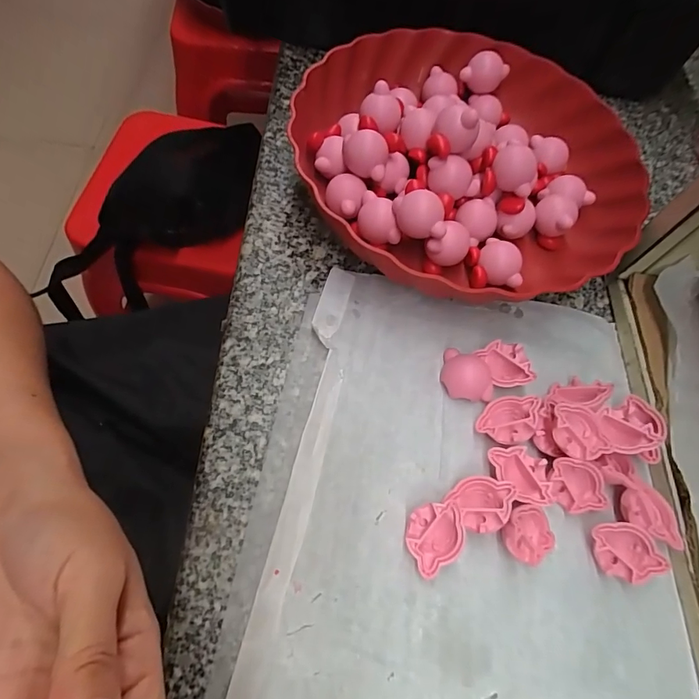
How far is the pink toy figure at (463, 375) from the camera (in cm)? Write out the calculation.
Edge pixels: (439, 378), (492, 378)
Physical size ≈ 3.1 cm
Size in pixels = 492 − 439 = 53 px
Focal length ≈ 440 px
Distance from the camera = focal length × physical size / size in pixels = 440 × 3.1 / 53 = 25.7 cm
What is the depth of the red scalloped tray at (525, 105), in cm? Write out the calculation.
Edge pixels: (295, 164), (645, 166)
Physical size ≈ 24.9 cm
Size in pixels = √((645 − 295)² + (166 − 164)²) = 350 px
Distance from the camera = focal length × physical size / size in pixels = 440 × 24.9 / 350 = 31.3 cm
